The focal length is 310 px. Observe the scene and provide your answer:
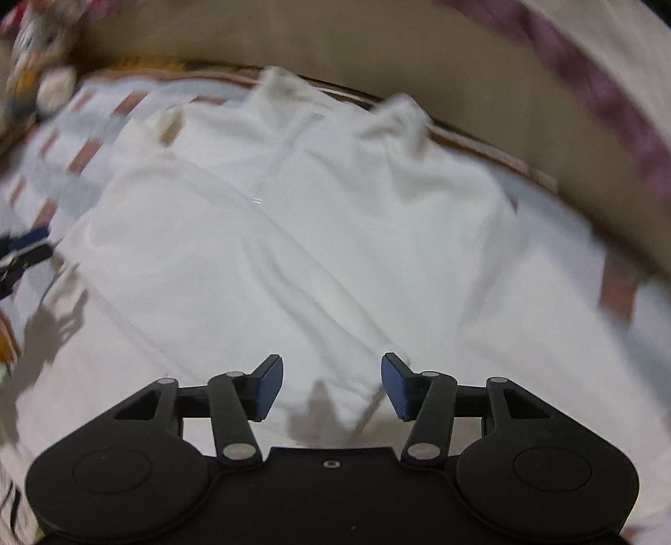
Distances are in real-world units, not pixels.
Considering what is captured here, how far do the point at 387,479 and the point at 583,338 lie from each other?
326mm

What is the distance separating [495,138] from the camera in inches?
11.88

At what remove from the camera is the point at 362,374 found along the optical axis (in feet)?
0.785

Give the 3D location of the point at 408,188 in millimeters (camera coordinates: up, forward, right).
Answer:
(96, 278, 73)

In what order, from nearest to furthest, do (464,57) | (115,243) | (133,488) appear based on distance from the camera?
(133,488) → (464,57) → (115,243)

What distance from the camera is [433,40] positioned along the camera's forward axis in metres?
0.230

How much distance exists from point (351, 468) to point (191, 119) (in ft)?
1.402

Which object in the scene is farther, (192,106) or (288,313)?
(192,106)

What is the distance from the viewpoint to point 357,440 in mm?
229

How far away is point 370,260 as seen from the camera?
0.266 m

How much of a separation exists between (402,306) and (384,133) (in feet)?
0.560

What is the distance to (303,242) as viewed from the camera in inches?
10.83

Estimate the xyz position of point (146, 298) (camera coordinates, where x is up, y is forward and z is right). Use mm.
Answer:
(-8, 276, -187)

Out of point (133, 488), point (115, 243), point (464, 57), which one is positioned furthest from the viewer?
point (115, 243)

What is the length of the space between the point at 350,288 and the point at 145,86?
0.577 meters

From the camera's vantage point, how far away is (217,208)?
29.3 centimetres

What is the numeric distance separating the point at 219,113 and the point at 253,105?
0.051 m

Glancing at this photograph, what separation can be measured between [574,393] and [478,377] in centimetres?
12.2

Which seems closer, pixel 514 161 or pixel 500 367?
pixel 500 367

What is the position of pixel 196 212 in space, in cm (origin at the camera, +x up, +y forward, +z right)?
(8.0, 29.4, -14.0)

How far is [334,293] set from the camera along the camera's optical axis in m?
0.260

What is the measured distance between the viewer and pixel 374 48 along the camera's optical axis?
0.278m

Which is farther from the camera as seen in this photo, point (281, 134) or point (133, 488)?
point (281, 134)
